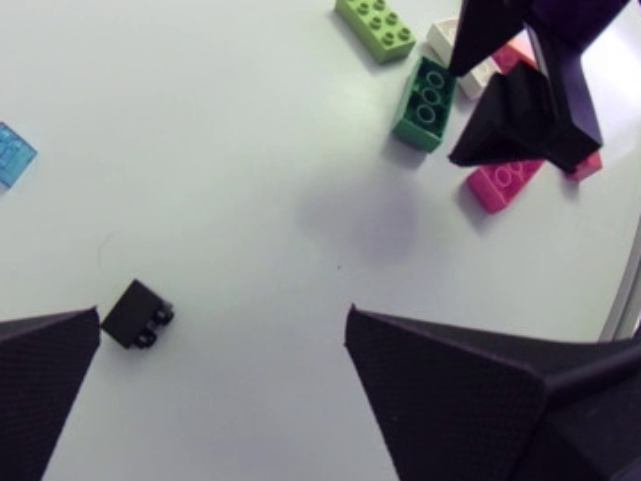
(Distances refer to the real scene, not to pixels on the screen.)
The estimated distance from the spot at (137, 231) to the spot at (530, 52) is 14 inches.
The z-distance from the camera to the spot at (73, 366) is 3 inches.
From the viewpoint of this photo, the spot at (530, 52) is 12 inches away.
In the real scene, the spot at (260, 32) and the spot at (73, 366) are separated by 10 inches, point to point.
